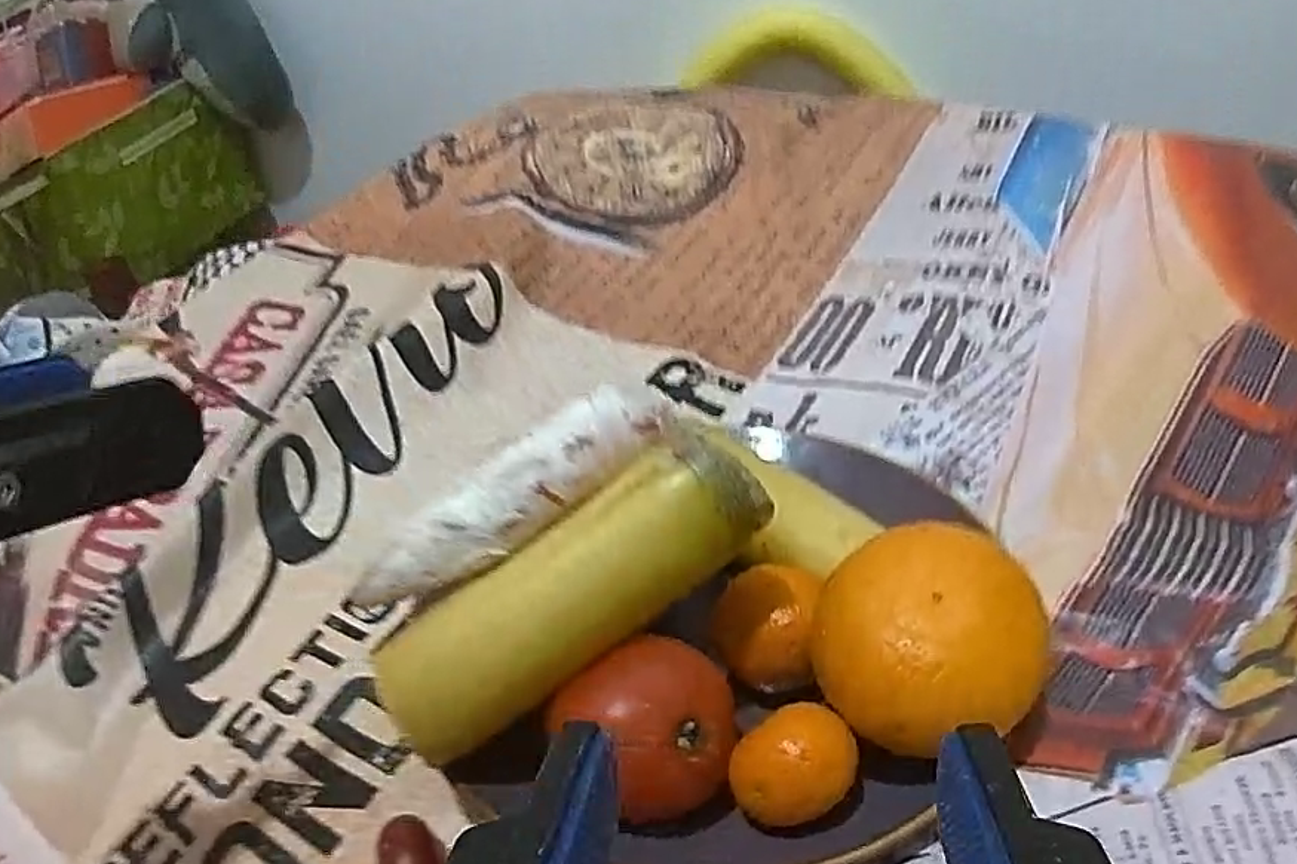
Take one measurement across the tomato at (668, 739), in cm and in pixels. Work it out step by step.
Physical size ~ 4.5 cm
Edges: (601, 658), (715, 796)
Apparent size = sqrt((715 - 601)**2 + (796 - 658)**2) = 179 px
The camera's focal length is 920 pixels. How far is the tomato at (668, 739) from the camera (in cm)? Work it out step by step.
Distance from the camera = focal length * physical size / apparent size = 920 * 4.5 / 179 = 23.1 cm
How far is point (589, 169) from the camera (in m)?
0.498
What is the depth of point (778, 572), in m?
0.266
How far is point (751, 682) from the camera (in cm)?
25.7
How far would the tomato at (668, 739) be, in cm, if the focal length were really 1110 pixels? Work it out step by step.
Distance from the camera = focal length * physical size / apparent size = 1110 * 4.5 / 179 = 27.9 cm
